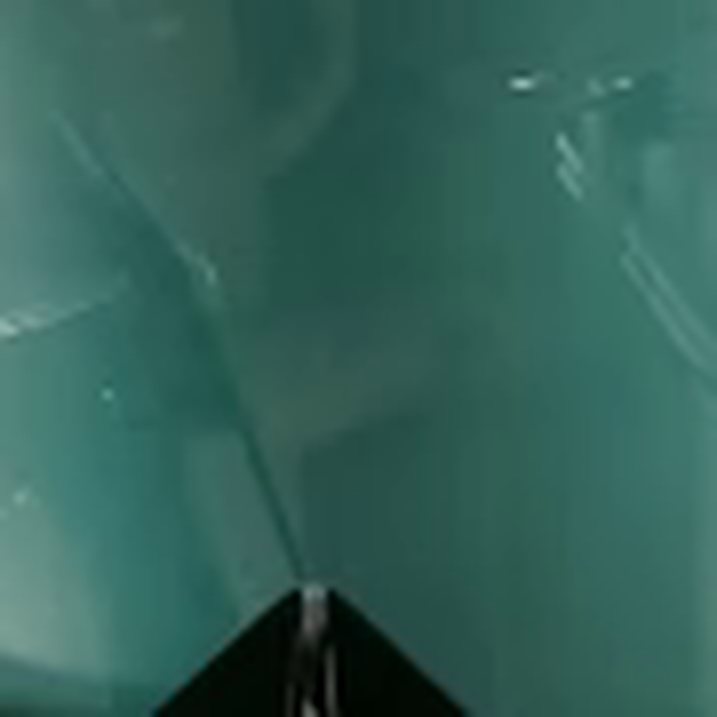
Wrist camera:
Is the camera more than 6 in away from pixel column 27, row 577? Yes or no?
Yes

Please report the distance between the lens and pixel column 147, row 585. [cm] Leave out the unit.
31.1

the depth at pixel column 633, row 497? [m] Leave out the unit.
0.326

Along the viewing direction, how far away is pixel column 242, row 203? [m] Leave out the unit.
0.276

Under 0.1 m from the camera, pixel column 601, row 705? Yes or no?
No

